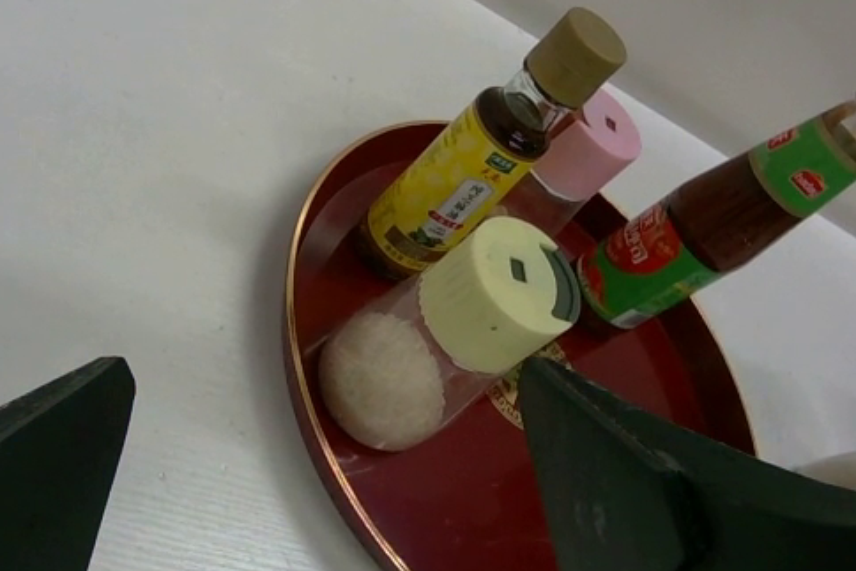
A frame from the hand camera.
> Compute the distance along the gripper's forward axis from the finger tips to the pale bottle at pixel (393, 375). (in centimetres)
Around 6 centimetres forward.
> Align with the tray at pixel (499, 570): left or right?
It's right for the tray at pixel (499, 570).
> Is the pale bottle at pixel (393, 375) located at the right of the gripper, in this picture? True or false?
true
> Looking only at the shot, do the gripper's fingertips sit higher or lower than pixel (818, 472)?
In the shot, the gripper's fingertips appear higher than pixel (818, 472).
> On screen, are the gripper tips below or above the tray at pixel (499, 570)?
The gripper tips appear above the tray at pixel (499, 570) in the shot.
